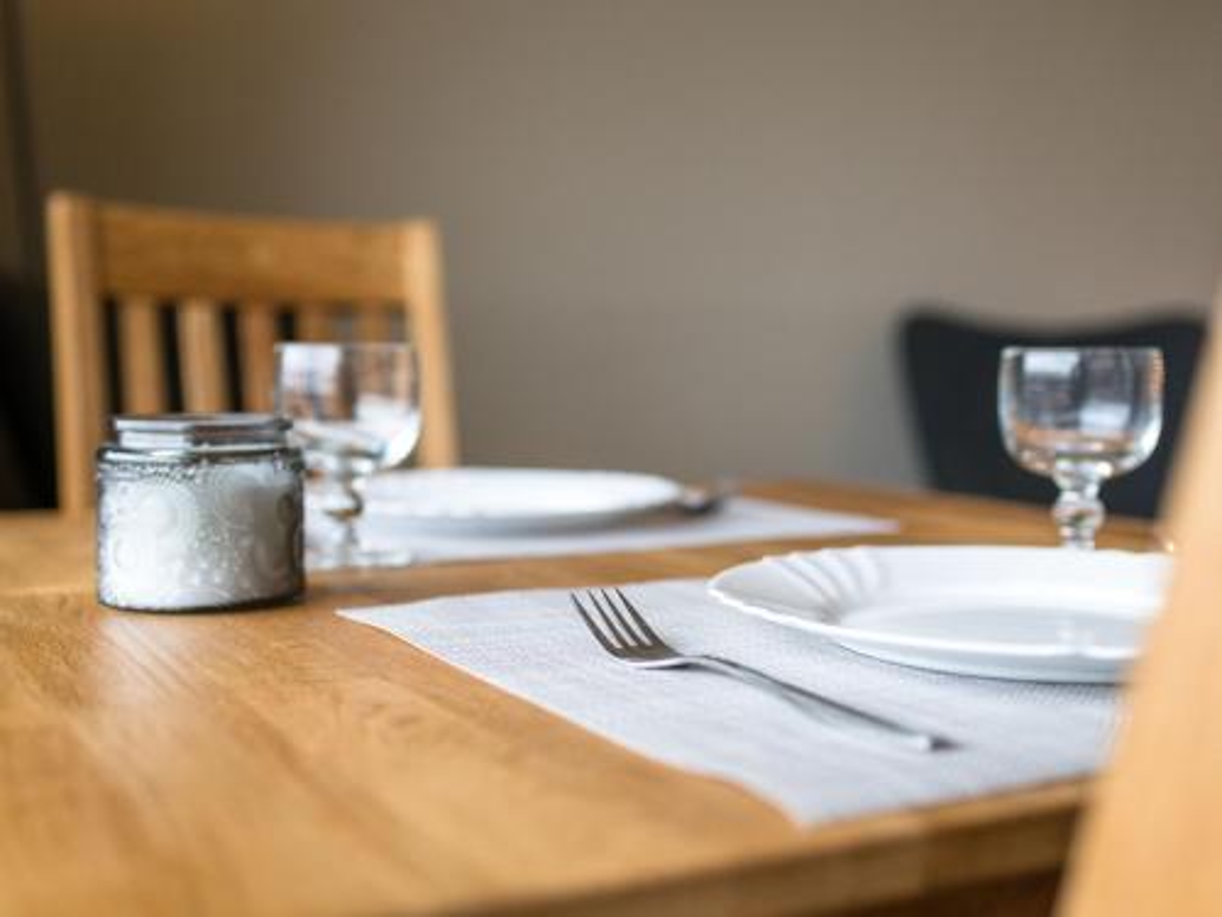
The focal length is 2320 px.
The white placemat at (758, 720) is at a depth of thirty-five inches.
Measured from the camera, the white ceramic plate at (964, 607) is forty-four inches away.
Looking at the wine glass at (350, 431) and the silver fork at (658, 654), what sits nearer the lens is the silver fork.
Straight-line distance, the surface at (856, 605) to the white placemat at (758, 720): nine inches.
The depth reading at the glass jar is forty-three inches.
